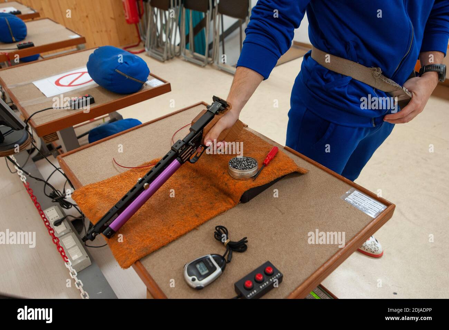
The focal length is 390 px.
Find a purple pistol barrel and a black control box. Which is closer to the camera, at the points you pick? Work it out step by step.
Purple pistol barrel: pixel (145, 196), depth ≈ 77.1 cm
Black control box: pixel (258, 281), depth ≈ 68.3 cm
Compare the depths: 68.3 < 77.1
Answer: black control box
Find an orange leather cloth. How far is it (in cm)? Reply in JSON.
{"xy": [187, 201], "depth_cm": 82.1}
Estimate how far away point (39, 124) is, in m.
1.08
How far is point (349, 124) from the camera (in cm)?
91.6
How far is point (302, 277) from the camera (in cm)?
69.9
